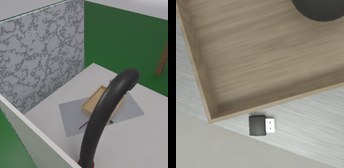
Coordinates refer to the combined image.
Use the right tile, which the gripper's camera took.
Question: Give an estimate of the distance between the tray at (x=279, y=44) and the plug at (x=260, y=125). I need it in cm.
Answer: Approximately 8.7 centimetres

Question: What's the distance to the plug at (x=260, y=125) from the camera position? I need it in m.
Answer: Approximately 0.289 metres

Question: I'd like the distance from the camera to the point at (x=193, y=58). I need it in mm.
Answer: Approximately 262 millimetres

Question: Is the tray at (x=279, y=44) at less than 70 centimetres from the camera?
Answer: Yes

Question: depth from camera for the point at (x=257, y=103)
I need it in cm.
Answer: Approximately 28.6 centimetres

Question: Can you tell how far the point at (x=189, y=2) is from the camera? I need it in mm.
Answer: Approximately 290 millimetres

